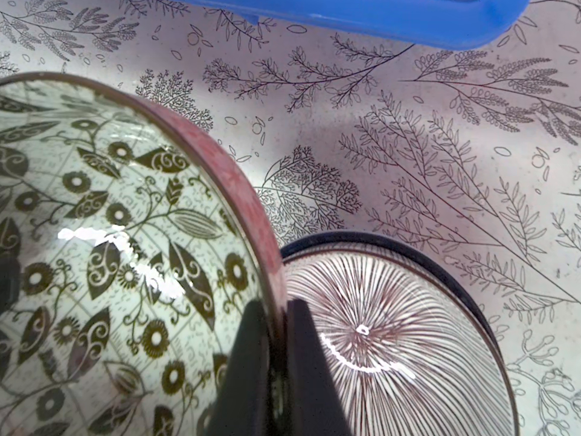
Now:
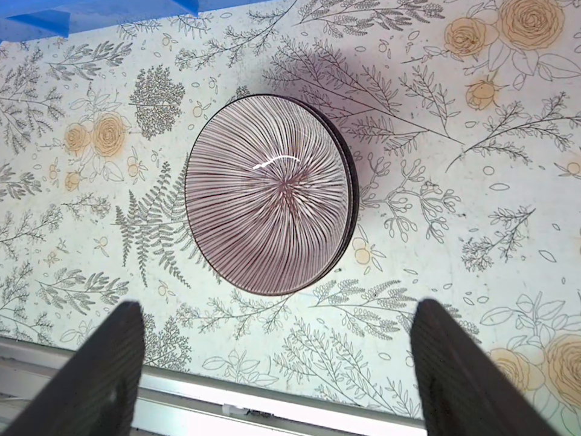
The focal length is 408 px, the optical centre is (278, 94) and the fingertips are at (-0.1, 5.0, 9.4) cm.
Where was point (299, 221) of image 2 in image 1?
[373, 396]
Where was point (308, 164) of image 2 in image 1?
[403, 322]
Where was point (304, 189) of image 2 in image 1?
[388, 352]
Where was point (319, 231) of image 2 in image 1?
[403, 424]
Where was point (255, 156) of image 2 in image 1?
[322, 287]
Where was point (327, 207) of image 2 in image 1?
[419, 394]
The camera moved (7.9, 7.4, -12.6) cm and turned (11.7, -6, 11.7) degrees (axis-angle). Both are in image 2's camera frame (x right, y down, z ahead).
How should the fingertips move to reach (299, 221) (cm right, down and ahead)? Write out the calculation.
In image 1: (373, 396)
Lens distortion: small
Corrected for the turn = (373, 396) rotated by (-11.7, 6, -11.7) degrees = (529, 529)
Parallax in y = 529 − 221 = 308 px
Pixels from centre = 529 − 94 = 435 px
Depth = (focal length × move down − pixels from centre × move ahead) ÷ parallax = (408 × 7.4 − 435 × (-12.6)) ÷ 308 = (3019.2 − (-5481)) ÷ 308 = 8500.2 ÷ 308 = 27.6 cm
Right of the camera ≈ 1.4 cm
Down from the camera ≈ 8.0 cm
Offset = (right, down, depth) − fingertips = (1.4, 8.0, 27.6) − (-0.1, 5.0, 9.4) = (1.5, 3.0, 18.2) cm
Would the fingertips close on that exact spot? no
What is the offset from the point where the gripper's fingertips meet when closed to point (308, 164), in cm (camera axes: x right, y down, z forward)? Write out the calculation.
In image 1: (403, 322)
Lens distortion: small
Corrected for the turn = (403, 322) rotated by (-11.7, 6, -11.7) degrees = (538, 419)
Parallax in y = 419 − 164 = 255 px
Pixels from centre = 419 − 94 = 325 px
Depth = (focal length × move down − pixels from centre × move ahead) ÷ parallax = (408 × 7.4 − 325 × (-12.6)) ÷ 255 = (3019.2 − (-4095)) ÷ 255 = 7114.2 ÷ 255 = 27.9 cm
Right of the camera ≈ 2.0 cm
Down from the camera ≈ 4.5 cm
Offset = (right, down, depth) − fingertips = (2.0, 4.5, 27.9) − (-0.1, 5.0, 9.4) = (2.1, -0.5, 18.5) cm
Would the fingertips close on that exact spot? no
